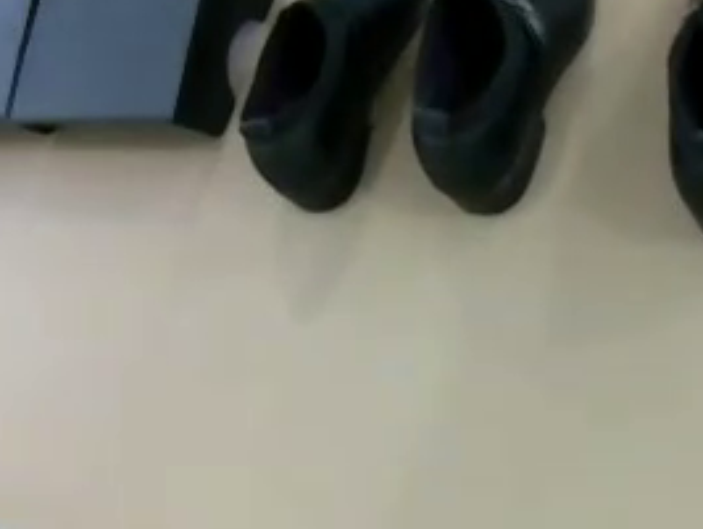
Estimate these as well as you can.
Question: At what distance from the camera does pixel (593, 514) appear?
a: 0.13 m b: 0.52 m c: 1.03 m d: 0.26 m
Answer: b

Question: Figure out whether pixel (227, 261) or pixel (541, 69) is nearer the camera.
a: pixel (541, 69) b: pixel (227, 261)
Answer: a

Question: How far is pixel (575, 440) away from pixel (541, 69)?
a: 0.41 m b: 0.08 m c: 0.14 m d: 0.24 m
Answer: d

Question: Less than 1 m from the camera: is that where pixel (446, 382) is?
a: No b: Yes
Answer: b

